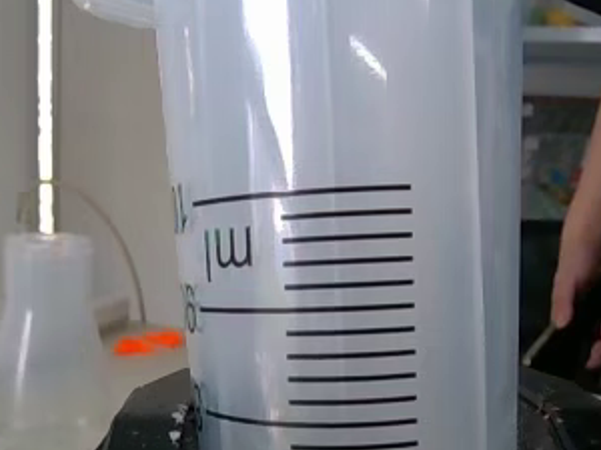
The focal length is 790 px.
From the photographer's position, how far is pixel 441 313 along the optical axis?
7.3 cm

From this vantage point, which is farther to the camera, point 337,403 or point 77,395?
point 77,395

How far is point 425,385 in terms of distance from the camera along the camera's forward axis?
73 millimetres

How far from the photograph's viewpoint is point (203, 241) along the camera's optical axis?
0.080 meters

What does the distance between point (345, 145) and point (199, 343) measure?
0.026m

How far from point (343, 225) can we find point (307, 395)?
1.6cm

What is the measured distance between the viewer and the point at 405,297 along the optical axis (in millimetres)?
73

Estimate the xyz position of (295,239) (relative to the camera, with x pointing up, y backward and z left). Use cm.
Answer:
(-0.1, -7.4, 0.1)

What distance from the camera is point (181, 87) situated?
0.271ft

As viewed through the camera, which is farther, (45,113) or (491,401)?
(45,113)

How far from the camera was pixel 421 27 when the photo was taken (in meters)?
0.075

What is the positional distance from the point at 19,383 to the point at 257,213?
1.254ft

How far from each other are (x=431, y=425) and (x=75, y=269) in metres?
0.380

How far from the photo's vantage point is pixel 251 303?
0.250 ft

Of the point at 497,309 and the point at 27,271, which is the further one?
the point at 27,271

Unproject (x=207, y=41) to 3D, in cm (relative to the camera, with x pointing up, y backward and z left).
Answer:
(1.8, -8.0, 0.9)

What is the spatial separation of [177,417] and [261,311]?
0.59 inches

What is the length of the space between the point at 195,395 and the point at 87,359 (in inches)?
14.86

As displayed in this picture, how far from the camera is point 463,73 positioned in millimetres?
76

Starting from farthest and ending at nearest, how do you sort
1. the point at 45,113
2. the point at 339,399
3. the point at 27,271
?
the point at 45,113, the point at 27,271, the point at 339,399

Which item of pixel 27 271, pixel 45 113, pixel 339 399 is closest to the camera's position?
pixel 339 399

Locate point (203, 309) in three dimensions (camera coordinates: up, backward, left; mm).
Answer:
(-9, -81, 10)

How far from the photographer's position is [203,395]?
82 mm
